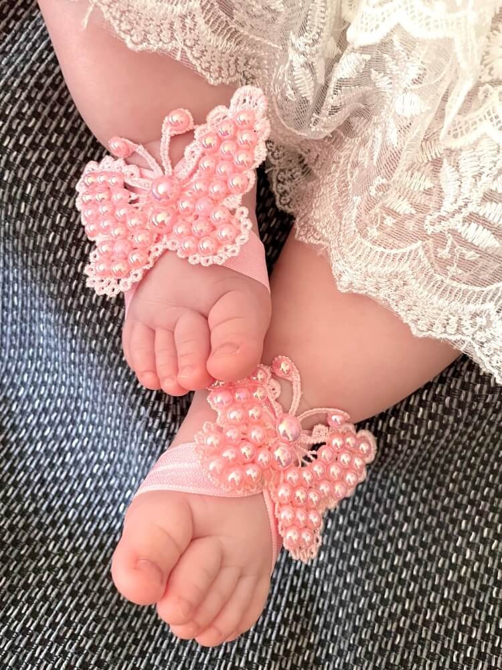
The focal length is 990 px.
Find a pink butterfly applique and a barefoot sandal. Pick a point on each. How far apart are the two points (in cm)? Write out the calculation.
Pink butterfly applique: pixel (175, 195), depth ≈ 30.2 cm
Barefoot sandal: pixel (271, 456), depth ≈ 30.2 cm
Offset across the image ≈ 8.5 cm
Depth offset = 30.2 - 30.2 = 0.0 cm
Straight-line distance = sqrt(offset across the image^2 + depth offset^2) = sqrt(8.5^2 + 0.0^2) = 8.5 cm
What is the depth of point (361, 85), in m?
0.27
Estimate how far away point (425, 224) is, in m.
0.27
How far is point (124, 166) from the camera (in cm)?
30.8
